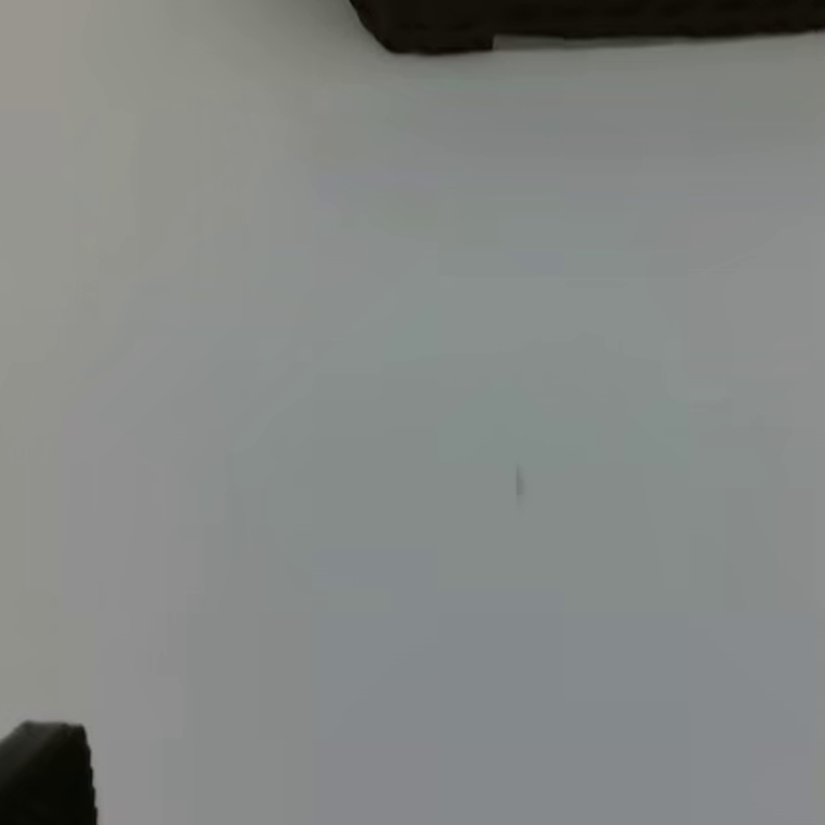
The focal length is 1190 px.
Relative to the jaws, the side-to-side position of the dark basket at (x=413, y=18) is 1.4 centimeters left.
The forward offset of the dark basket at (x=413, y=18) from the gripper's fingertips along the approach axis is 36.9 centimeters.
